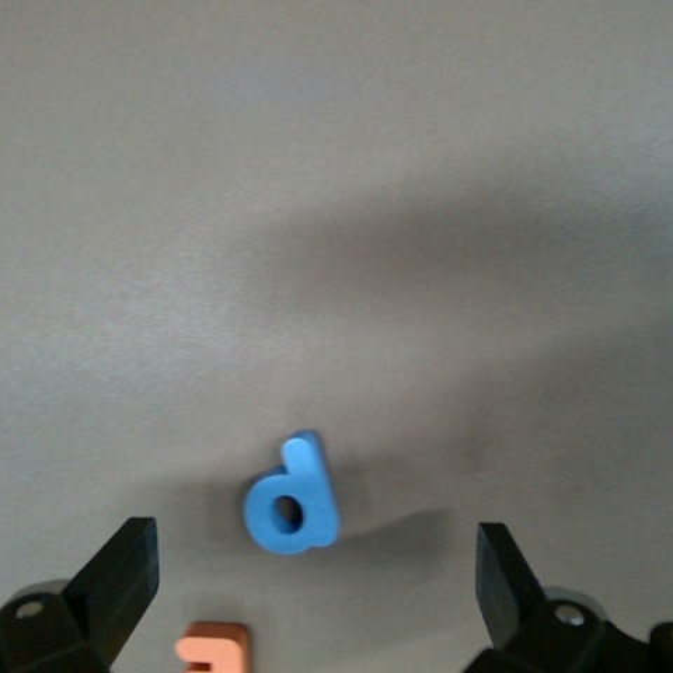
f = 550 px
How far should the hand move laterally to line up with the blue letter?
left 0.4 cm
